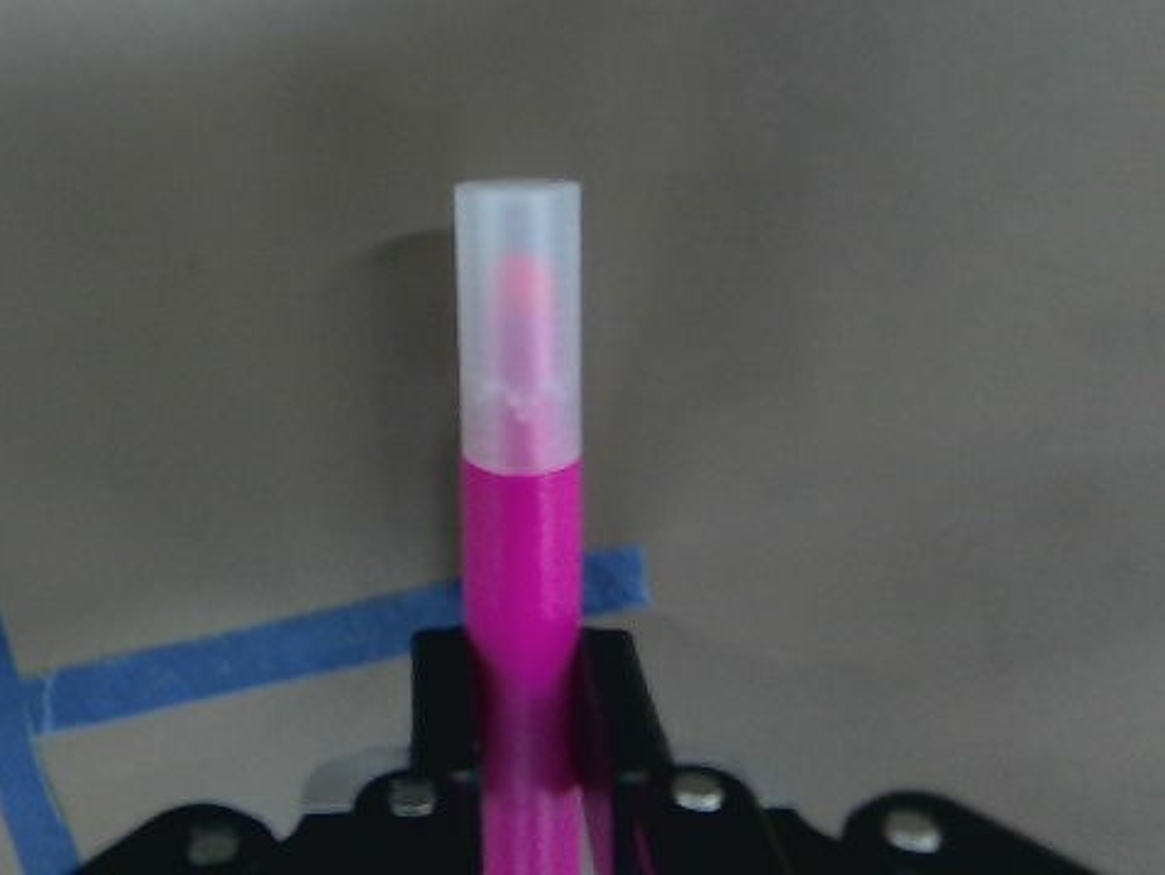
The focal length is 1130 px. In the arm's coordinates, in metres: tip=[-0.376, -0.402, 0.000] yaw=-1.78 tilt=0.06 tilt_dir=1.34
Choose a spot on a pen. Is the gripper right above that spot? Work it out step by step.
Pen: pixel (516, 228)
Going straight down, the gripper lands at: (521, 699)
Offset right in the image ≈ 0.000 m
Offset up in the image ≈ 0.066 m
Image right, in the arm's axes = (cos(yaw), sin(yaw)) = (cos(-1.78), sin(-1.78)) = (-0.208, -0.978)
Image up, in the arm's axes = (-sin(yaw), cos(yaw)) = (0.978, -0.208)
Move = offset right × image right + offset up × image up = 0.000 × (-0.208, -0.978) + 0.066 × (0.978, -0.208) = (0.065, -0.014) m
Goal = tip + move = (-0.376, -0.402) + (0.065, -0.014) = (-0.311, -0.416) m
Distance to move = √(0.065² + (-0.014)²) = 0.066 m
Lined up (within 0.02 m)? 0.066 ≥ 0.02, so no
